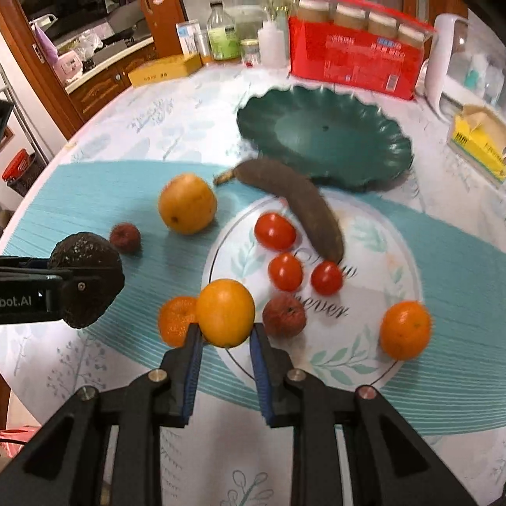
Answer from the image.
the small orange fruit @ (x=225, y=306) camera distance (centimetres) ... 10.6
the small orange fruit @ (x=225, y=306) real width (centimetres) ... 2.8
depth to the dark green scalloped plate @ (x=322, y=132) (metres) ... 0.262
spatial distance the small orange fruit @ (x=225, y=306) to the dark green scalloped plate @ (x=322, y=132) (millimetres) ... 285
